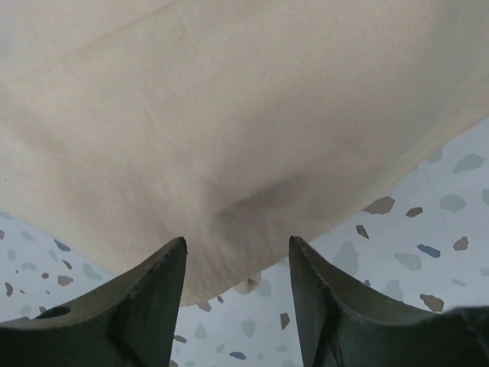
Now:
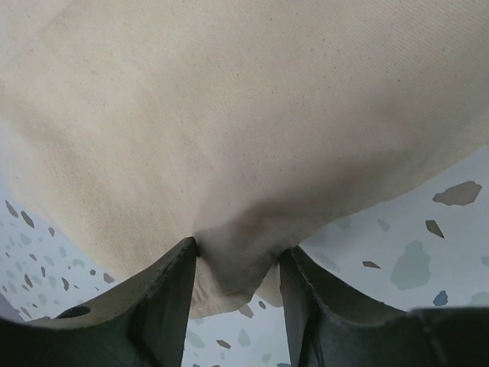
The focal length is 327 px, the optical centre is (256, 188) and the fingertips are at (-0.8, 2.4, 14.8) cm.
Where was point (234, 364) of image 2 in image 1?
[189, 357]
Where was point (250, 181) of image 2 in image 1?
[237, 194]
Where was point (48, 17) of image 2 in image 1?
[74, 46]
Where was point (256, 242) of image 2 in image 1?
[237, 246]
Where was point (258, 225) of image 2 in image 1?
[241, 232]
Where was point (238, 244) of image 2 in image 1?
[220, 247]
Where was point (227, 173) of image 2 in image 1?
[216, 187]
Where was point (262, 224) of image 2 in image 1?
[244, 230]
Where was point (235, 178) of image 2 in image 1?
[223, 191]
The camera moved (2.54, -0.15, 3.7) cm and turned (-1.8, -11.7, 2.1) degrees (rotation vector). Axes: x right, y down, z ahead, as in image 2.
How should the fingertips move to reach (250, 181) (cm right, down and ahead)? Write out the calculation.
In image 1: (237, 194)
Lens distortion: small
Corrected for the turn = (237, 194) rotated by (1.8, 11.7, -2.1) degrees = (304, 183)
Parallax in x = 304 - 250 = 54 px
Pixels from centre = 304 - 256 = 48 px
Depth = (focal length * move right - pixels from centre * move ahead) / parallax = (327 * 2.54 - 48 * 3.7) / 54 = (830.58 - 177.6) / 54 = 652.98 / 54 = 12.1 cm
Right of the camera = (x - centre x) * depth / focal length = (250 - 256) * 12.1 / 327 = -0.2 cm
Down from the camera = (y - centre y) * depth / focal length = (181 - 188) * 12.1 / 327 = -0.3 cm
Offset = (right, down, depth) - fingertips = (-0.2, -0.3, 12.1) - (-0.8, 2.4, 14.8) = (0.6, -2.7, -2.7) cm
Is that point where the fingertips would close? no
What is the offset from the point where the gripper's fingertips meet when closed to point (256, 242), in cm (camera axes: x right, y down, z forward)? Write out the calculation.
In image 1: (237, 246)
Lens distortion: small
Corrected for the turn = (237, 246) rotated by (1.8, 11.7, -2.1) degrees = (306, 235)
Parallax in x = 306 - 256 = 50 px
Pixels from centre = 306 - 256 = 50 px
Depth = (focal length * move right - pixels from centre * move ahead) / parallax = (327 * 2.54 - 50 * 3.7) / 50 = (830.58 - 185) / 50 = 645.58 / 50 = 12.9 cm
Right of the camera = (x - centre x) * depth / focal length = (256 - 256) * 12.9 / 327 = 0.0 cm
Down from the camera = (y - centre y) * depth / focal length = (242 - 188) * 12.9 / 327 = 2.1 cm
Offset = (right, down, depth) - fingertips = (0.0, 2.1, 12.9) - (-0.8, 2.4, 14.8) = (0.8, -0.3, -1.9) cm
Is that point where the fingertips would close? maybe
